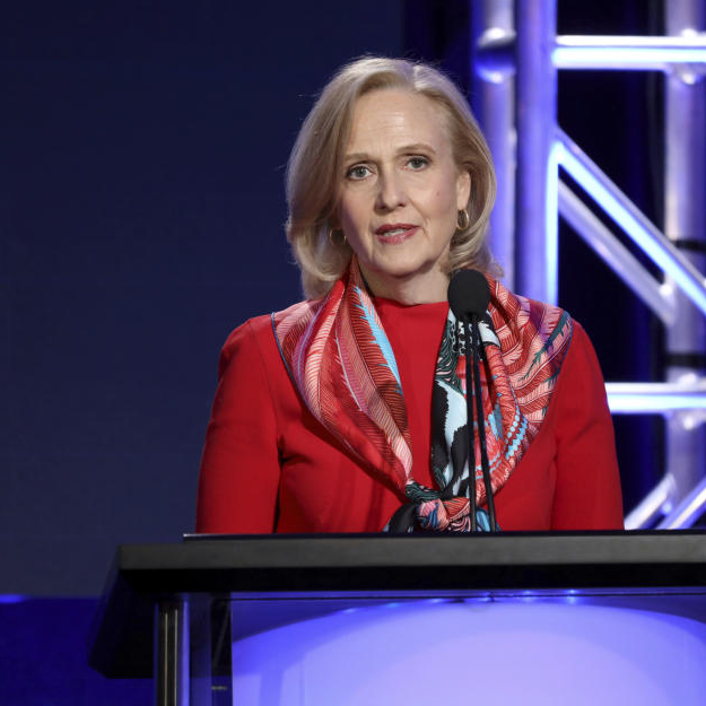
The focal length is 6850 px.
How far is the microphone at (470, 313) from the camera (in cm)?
609.1
